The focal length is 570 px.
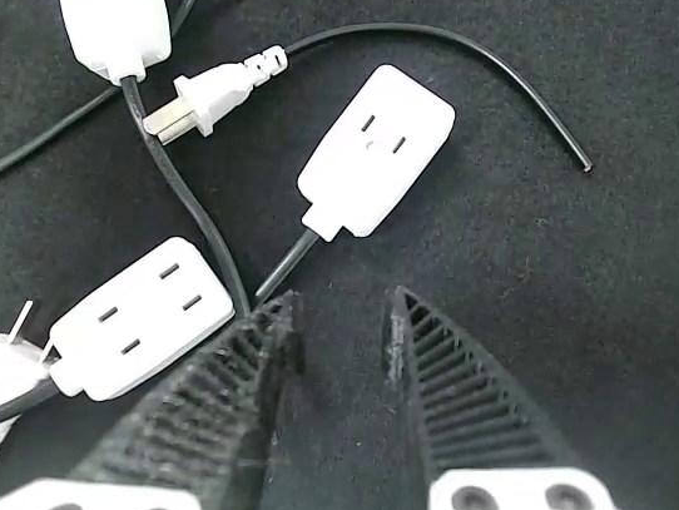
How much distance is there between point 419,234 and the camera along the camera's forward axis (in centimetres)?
18.9

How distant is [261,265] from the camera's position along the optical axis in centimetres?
19.0

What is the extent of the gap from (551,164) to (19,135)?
184mm

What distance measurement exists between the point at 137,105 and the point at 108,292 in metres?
0.059

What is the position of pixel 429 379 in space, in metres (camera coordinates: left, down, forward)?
(-0.017, 0.023, 0.107)

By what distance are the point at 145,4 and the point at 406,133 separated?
0.095 m

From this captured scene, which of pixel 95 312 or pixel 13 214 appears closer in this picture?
pixel 95 312

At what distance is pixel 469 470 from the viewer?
0.086 meters

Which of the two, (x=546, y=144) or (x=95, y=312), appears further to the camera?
(x=546, y=144)

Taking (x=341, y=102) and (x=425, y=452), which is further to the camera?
(x=341, y=102)

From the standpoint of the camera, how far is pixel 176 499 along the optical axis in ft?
0.256

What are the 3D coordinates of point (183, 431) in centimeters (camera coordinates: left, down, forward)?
(2.5, 2.9, 9.5)

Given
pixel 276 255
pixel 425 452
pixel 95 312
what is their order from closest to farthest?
pixel 425 452 → pixel 95 312 → pixel 276 255

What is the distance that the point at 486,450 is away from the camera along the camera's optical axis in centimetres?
9.0

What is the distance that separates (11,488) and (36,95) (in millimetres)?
131

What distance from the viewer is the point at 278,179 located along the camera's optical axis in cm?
19.4

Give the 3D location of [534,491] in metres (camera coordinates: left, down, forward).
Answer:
(-0.026, 0.032, 0.078)

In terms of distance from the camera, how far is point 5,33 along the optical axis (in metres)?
0.208

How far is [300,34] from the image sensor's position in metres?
0.202

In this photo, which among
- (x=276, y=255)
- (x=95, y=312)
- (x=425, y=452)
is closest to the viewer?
(x=425, y=452)

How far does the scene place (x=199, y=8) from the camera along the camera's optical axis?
20.6 centimetres

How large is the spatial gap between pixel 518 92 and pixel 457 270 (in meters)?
0.066

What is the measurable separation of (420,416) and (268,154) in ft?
0.401
